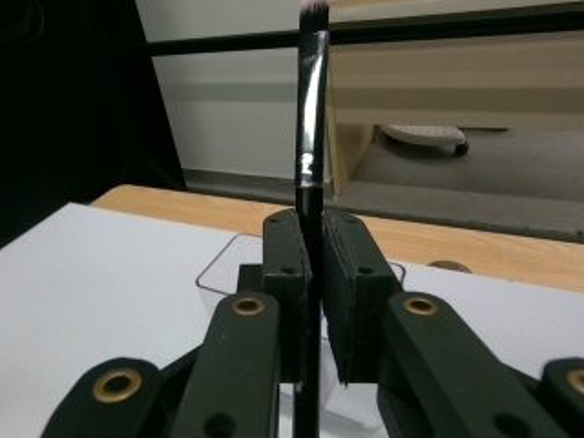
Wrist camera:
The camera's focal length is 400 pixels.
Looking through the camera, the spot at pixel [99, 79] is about 1383 mm away.
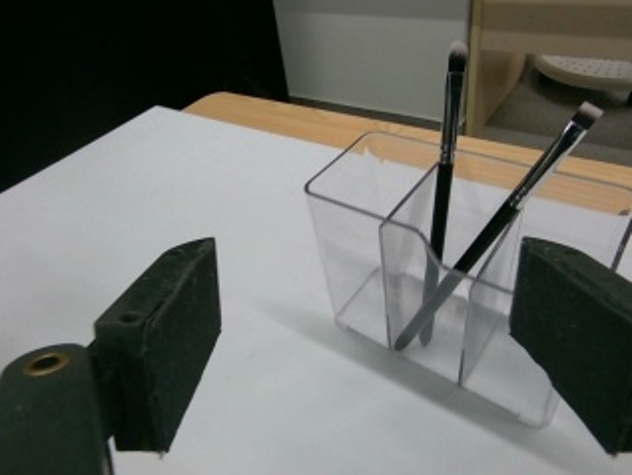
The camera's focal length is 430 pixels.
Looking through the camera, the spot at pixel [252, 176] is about 408 mm away.
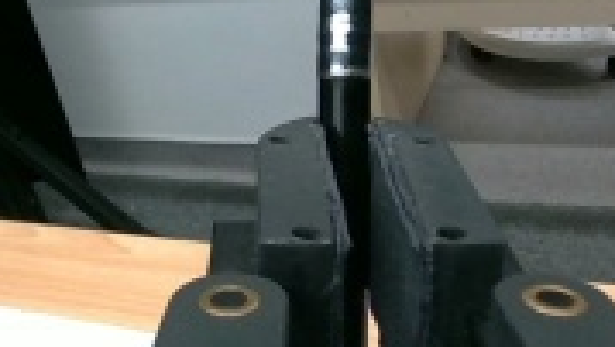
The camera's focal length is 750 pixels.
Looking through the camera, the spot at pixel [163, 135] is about 1715 mm away.
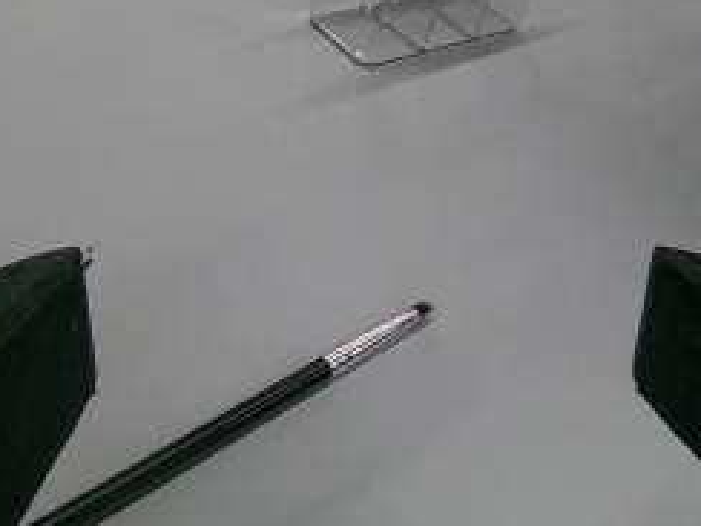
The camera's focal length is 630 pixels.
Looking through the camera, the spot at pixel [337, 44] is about 349 mm away.
